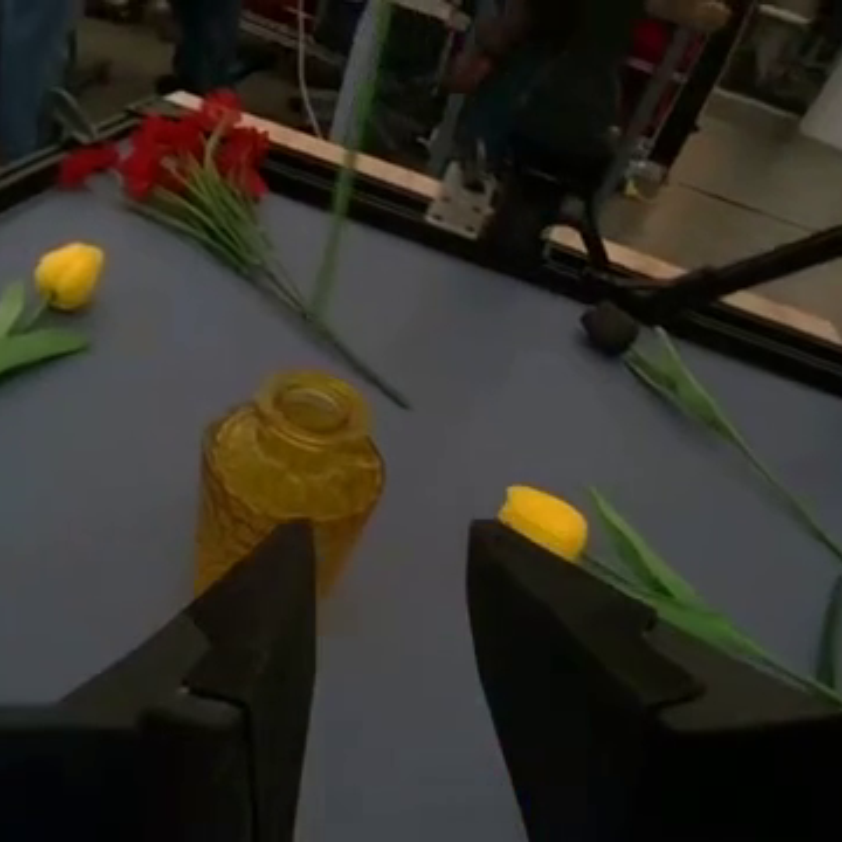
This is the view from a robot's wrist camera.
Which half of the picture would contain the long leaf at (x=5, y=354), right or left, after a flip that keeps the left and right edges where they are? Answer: left
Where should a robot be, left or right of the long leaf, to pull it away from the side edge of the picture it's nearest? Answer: right
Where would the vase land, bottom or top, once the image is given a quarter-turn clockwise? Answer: top
